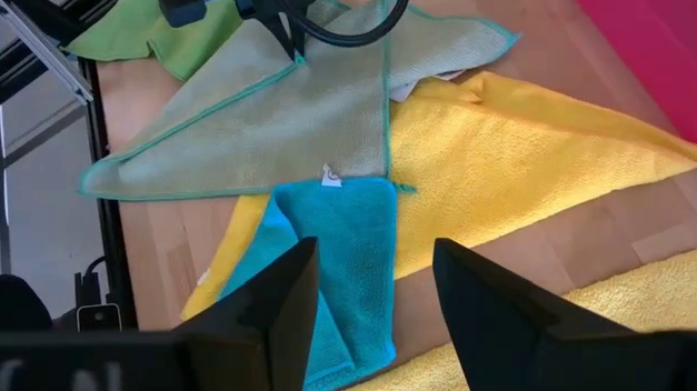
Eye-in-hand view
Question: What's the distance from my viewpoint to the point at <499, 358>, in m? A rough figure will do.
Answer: 0.07 metres.

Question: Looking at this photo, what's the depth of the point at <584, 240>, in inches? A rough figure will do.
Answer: 11 inches.

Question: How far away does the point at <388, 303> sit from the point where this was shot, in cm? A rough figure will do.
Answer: 31 centimetres.

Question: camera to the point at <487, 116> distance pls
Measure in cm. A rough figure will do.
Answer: 31 centimetres.

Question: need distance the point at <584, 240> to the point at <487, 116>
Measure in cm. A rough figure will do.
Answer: 12 centimetres.

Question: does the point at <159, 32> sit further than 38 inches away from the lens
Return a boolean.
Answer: False

